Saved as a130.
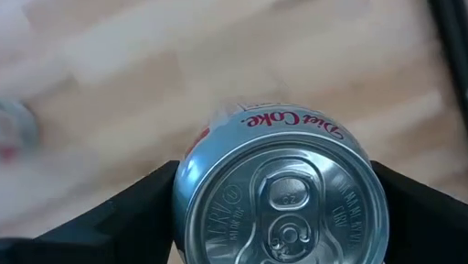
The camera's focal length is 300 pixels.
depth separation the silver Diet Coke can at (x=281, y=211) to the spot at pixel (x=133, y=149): 0.225 m
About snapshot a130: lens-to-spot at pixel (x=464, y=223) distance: 0.060 m
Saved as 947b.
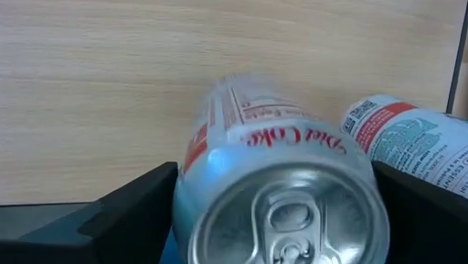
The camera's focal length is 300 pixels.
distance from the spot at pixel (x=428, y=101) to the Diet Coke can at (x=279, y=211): 0.193 m
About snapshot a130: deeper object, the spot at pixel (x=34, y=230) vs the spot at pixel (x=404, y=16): the spot at pixel (x=34, y=230)
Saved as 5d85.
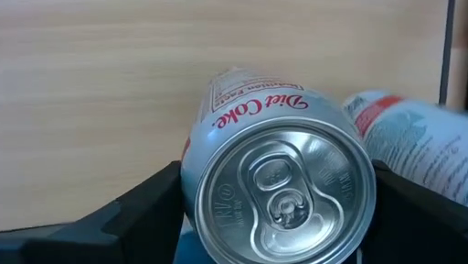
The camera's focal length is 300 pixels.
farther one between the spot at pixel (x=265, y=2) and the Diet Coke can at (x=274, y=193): the spot at pixel (x=265, y=2)
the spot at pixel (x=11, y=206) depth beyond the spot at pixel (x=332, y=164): 0.125 m
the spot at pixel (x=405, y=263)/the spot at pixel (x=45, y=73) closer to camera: the spot at pixel (x=405, y=263)
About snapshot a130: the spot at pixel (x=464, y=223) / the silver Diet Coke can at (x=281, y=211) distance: 0.041 m
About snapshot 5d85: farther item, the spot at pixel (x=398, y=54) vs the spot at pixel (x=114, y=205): the spot at pixel (x=398, y=54)
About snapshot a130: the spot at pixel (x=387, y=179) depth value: 0.086 m
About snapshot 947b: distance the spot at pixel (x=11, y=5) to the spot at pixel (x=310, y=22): 0.176 m
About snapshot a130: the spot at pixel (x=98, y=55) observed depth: 0.289 m
